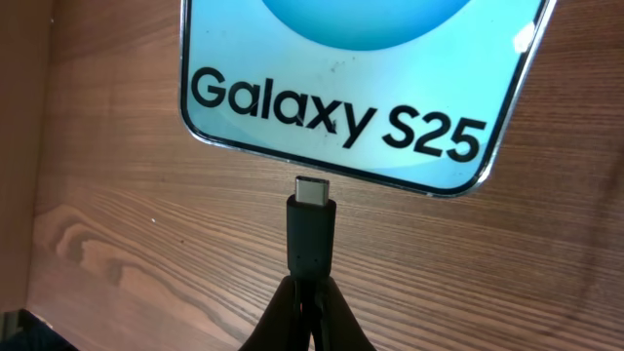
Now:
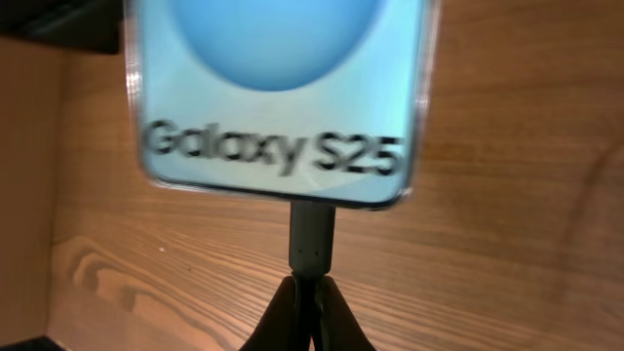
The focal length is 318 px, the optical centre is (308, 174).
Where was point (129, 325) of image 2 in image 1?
[114, 298]
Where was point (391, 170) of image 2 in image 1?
moved
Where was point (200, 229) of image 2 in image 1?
[195, 199]
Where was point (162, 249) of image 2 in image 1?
[153, 219]
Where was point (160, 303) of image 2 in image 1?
[149, 276]
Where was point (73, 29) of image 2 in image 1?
moved
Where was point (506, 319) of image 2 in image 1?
[525, 295]
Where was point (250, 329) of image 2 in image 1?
[244, 303]
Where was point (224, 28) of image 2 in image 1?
out of view
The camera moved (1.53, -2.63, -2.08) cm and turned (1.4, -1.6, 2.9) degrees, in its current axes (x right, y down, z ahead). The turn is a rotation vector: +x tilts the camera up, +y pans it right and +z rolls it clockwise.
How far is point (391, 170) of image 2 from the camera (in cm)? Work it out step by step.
Same point in image 1: it moved, so can't triangulate
Depth by eye: about 6.8 cm
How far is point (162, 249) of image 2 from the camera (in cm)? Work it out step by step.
Same point in image 1: (153, 219)
Lens distortion: small
With the camera's turn undone = (153, 219) rotated by (-1.4, 1.6, -2.9) degrees = (166, 234)
Parallax in y = 234 - 249 = -15 px
Pixels from centre = 234 - 174 = 60 px
Depth = (focal length * move down - pixels from centre * move ahead) / parallax = (318 * (-2.63) - 60 * (-2.08)) / (-15) = (-836.34 - (-124.8)) / (-15) = -711.54 / (-15) = 47.4 cm
